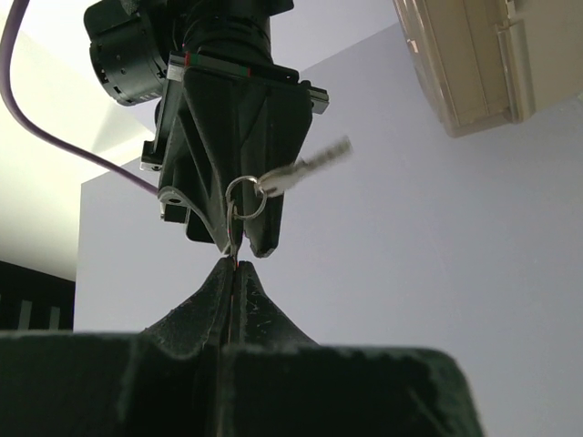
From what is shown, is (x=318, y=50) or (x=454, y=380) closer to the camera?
(x=454, y=380)

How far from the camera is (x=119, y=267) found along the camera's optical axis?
104.3 cm

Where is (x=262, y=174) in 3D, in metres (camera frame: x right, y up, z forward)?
(-0.012, 0.018, 0.160)

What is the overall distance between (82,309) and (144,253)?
265mm

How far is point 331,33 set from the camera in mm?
881

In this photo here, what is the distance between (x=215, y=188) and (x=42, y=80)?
94.7 centimetres

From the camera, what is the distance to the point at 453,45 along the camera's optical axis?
23.17 inches

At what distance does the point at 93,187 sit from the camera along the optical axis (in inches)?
46.65

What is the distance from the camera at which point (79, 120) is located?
0.983 meters

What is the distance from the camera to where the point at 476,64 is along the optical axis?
60.5cm

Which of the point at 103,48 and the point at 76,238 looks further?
the point at 76,238

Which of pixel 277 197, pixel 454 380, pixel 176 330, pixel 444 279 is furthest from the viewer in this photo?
pixel 444 279

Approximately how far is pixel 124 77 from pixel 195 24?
66mm

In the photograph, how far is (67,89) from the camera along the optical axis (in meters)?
0.903

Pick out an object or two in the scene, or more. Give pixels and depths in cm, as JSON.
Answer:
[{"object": "wall", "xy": [464, 274], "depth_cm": 70.9}]

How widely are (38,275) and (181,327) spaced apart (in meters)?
1.764

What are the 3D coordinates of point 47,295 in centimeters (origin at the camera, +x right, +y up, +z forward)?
(-99.4, -31.4, 151.0)

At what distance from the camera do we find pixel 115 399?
0.030m
